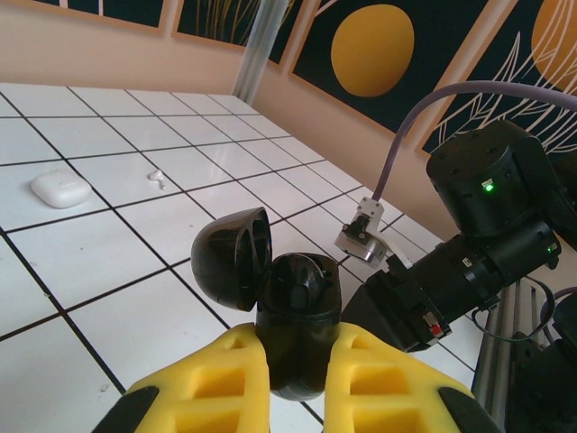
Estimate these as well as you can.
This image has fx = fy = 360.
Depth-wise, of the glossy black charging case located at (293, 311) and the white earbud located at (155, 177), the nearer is the glossy black charging case.
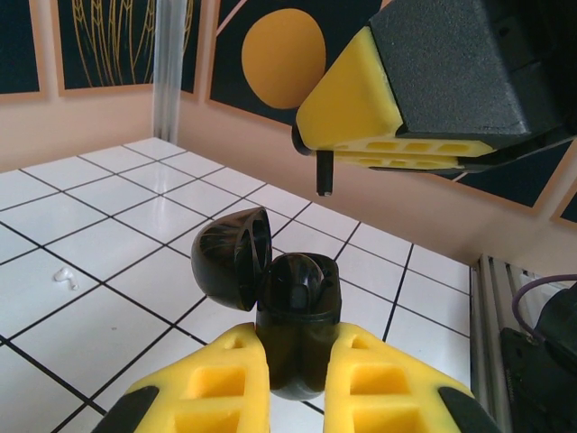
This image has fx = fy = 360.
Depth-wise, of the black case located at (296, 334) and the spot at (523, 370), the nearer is the black case located at (296, 334).
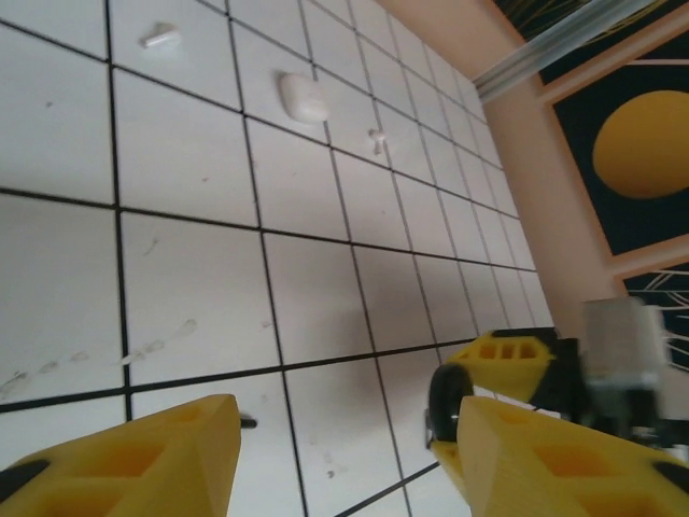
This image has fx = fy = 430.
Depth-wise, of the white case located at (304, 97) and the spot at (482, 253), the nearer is the white case located at (304, 97).
